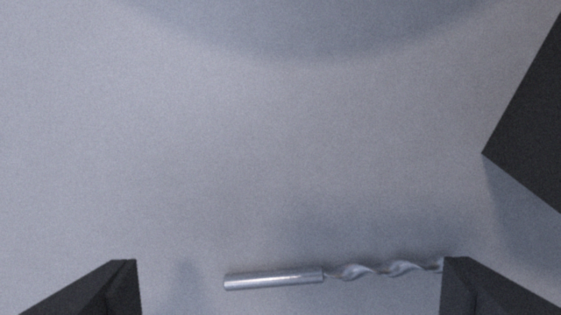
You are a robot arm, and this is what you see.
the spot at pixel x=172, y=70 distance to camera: 12 cm
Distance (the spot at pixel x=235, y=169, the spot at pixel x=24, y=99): 6 cm
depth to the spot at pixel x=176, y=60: 12 cm
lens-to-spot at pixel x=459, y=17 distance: 11 cm
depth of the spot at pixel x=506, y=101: 12 cm
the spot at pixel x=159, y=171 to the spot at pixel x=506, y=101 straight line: 10 cm
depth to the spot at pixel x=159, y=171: 13 cm
